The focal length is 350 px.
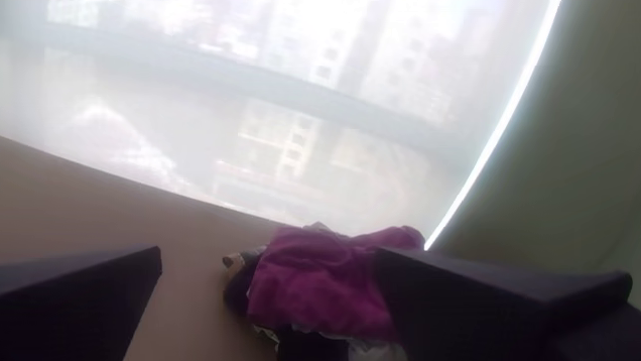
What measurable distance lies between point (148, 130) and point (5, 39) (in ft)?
1.712

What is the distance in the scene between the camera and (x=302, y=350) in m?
0.394

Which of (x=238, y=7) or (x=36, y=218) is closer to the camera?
(x=36, y=218)

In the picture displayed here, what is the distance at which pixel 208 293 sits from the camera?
471 millimetres

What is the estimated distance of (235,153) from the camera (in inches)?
31.81

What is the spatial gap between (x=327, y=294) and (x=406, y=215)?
0.589 meters

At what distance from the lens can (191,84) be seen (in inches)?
27.92

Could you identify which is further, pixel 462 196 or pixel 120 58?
pixel 462 196

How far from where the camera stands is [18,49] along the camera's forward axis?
0.603m

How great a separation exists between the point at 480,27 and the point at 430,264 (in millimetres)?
756

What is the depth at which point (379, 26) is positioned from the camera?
660 millimetres

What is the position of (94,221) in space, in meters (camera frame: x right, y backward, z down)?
(-0.368, -0.479, 0.071)

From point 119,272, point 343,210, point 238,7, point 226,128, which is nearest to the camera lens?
point 119,272

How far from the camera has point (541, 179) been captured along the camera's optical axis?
0.660 metres

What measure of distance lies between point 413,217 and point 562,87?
0.523 m

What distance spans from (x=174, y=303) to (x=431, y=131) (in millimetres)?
657

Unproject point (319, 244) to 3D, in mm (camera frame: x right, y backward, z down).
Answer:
(0, -454, 84)

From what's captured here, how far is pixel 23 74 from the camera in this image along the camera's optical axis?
642 mm

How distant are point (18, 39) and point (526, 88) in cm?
130.0

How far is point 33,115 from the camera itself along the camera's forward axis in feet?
2.330

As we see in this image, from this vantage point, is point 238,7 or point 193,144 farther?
point 193,144

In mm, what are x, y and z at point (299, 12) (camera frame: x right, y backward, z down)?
(-33, -638, -336)

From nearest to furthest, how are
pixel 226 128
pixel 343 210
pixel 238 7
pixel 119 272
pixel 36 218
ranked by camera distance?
pixel 119 272
pixel 36 218
pixel 238 7
pixel 226 128
pixel 343 210
